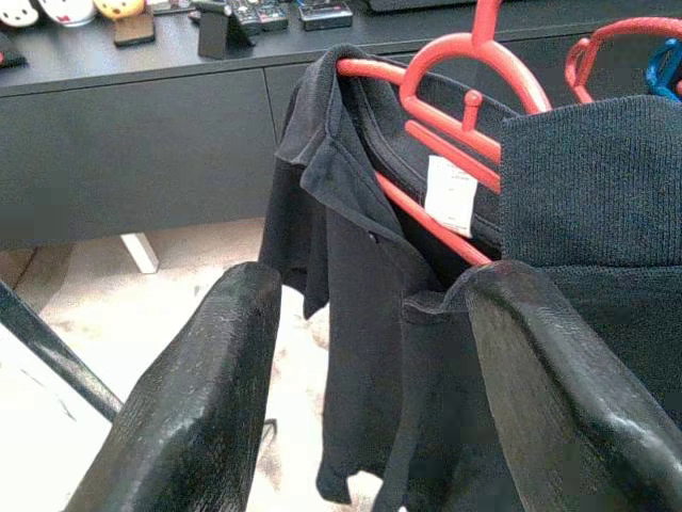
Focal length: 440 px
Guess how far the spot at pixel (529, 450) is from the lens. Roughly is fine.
7cm
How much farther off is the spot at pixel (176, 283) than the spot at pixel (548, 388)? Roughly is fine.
97cm
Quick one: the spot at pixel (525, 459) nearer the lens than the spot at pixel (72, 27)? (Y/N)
Y
